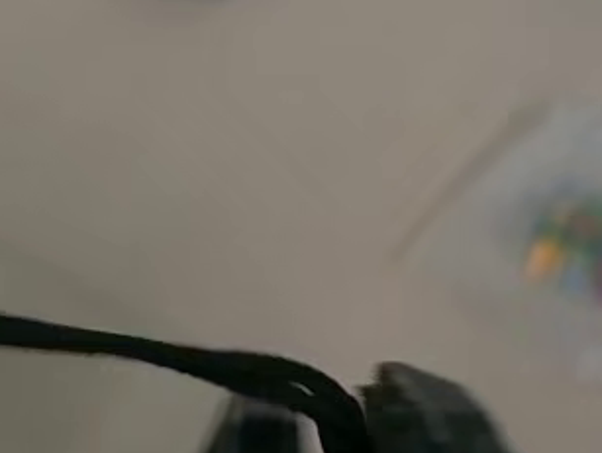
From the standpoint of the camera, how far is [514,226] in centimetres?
30.5

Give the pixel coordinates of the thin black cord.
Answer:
(24, 332)

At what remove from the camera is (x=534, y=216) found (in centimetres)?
31.2

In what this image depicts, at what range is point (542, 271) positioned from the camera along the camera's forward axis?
0.290 meters

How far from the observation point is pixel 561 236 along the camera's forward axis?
1.004 feet

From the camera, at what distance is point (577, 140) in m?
0.365

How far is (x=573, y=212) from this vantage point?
1.047 ft
